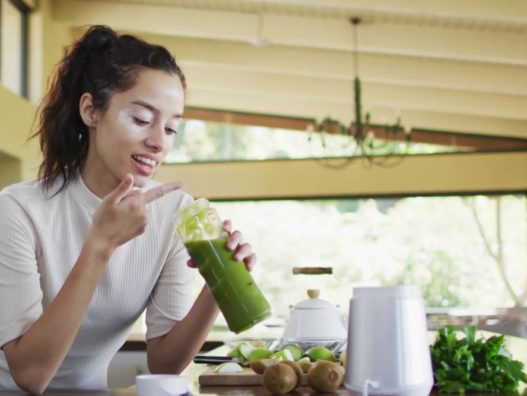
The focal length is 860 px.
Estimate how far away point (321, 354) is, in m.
1.853
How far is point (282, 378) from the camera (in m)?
1.450
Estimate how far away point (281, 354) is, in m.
1.827
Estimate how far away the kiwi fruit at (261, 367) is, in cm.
164.0
